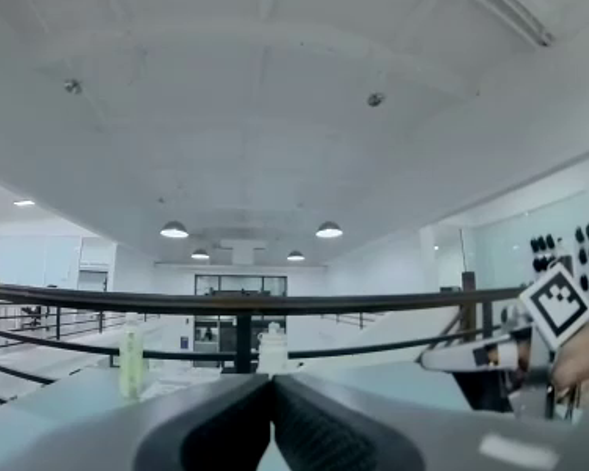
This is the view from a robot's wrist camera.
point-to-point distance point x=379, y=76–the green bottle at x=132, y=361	3.54 m
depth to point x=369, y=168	4.60 m
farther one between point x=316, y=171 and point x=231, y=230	point x=231, y=230
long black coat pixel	long black coat not found
